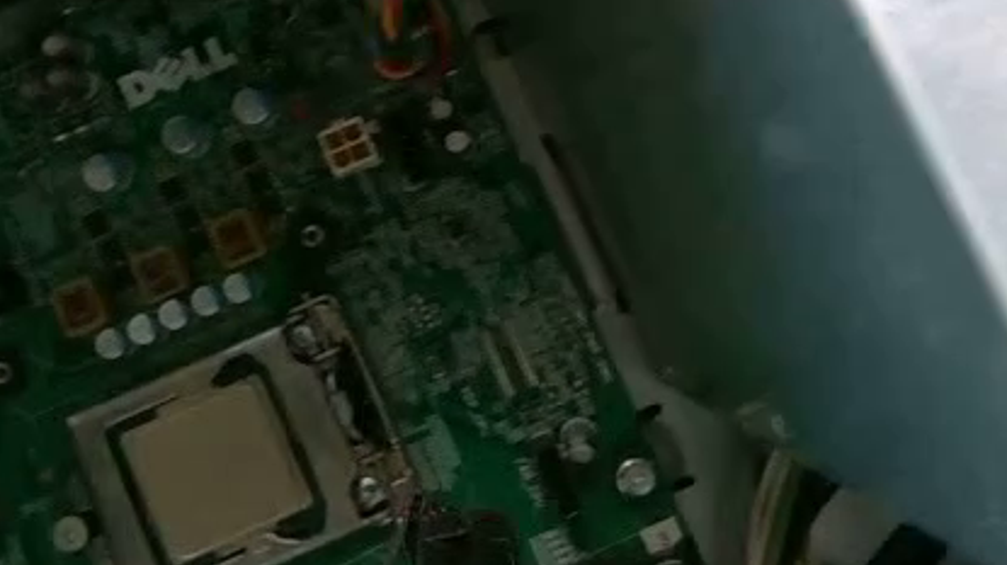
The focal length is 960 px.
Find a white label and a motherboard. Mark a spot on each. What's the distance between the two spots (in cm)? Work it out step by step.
White label: at (185, 66), depth ≈ 21.7 cm
Motherboard: at (173, 304), depth ≈ 20.4 cm
Offset across the image ≈ 5.2 cm
Depth offset = 21.7 - 20.4 = 1.3 cm
Distance = √(offset across the image² + depth offset²) = √(5.2² + 1.3²) = 5.4 cm
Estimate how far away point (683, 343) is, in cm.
18.5
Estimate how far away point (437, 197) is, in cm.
21.5
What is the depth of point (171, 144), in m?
0.208
